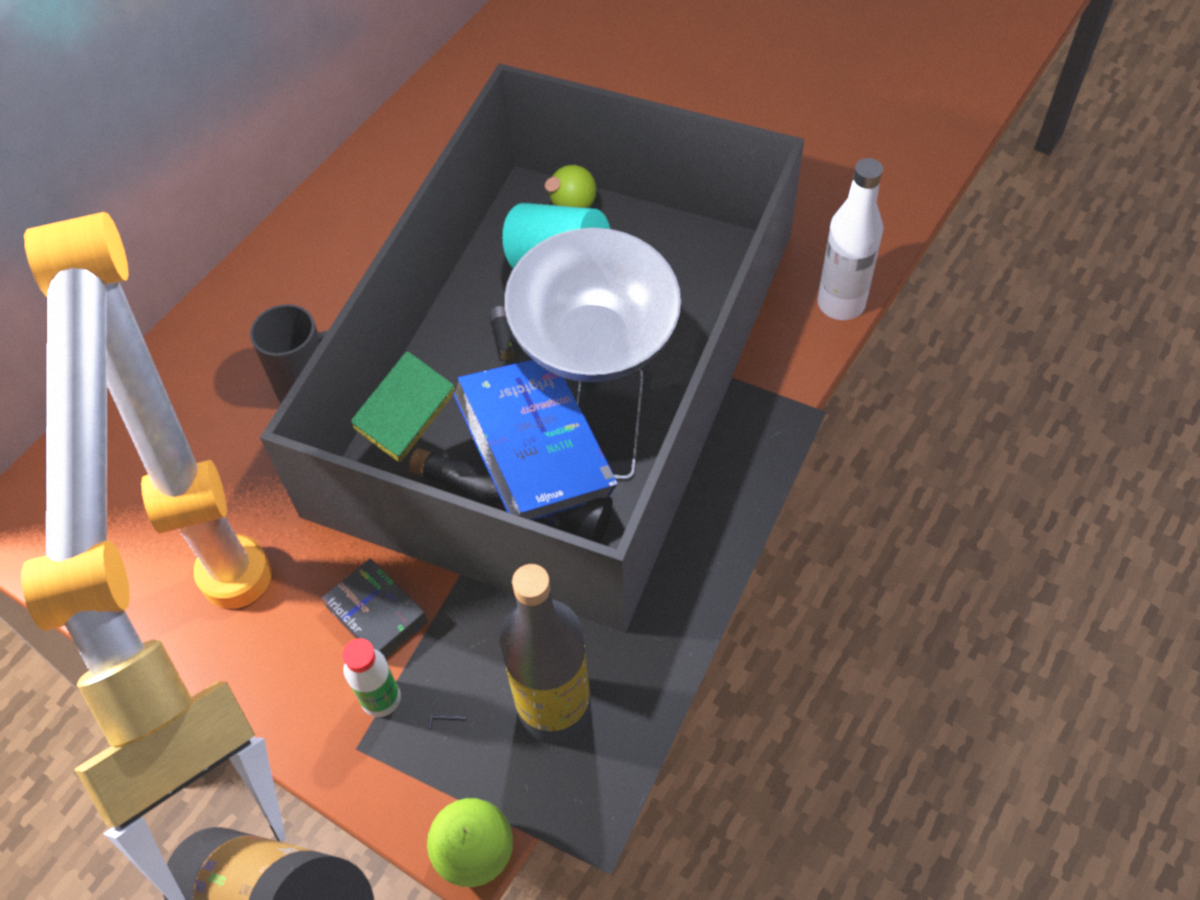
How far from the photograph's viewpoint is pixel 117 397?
1.12 meters

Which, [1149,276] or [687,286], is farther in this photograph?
[1149,276]

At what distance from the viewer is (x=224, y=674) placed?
1.31 m

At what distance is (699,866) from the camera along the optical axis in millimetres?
2088

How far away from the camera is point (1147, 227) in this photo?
9.199 feet

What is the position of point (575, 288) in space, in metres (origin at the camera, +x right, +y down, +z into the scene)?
(-0.028, -0.186, 1.419)

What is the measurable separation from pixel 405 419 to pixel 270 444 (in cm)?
14.2

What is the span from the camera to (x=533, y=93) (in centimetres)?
156.3

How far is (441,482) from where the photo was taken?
1390 millimetres

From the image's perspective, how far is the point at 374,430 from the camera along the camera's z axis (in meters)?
1.31

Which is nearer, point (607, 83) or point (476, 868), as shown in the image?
point (476, 868)

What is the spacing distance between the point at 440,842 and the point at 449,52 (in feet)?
3.85

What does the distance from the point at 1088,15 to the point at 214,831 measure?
7.874 feet

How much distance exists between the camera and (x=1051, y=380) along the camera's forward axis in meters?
2.59

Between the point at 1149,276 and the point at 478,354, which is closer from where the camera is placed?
the point at 478,354

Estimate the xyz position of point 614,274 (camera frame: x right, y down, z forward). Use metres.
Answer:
(0.017, -0.202, 1.414)

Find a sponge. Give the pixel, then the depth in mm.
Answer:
(403,406), 1314 mm

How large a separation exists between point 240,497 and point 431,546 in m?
0.26
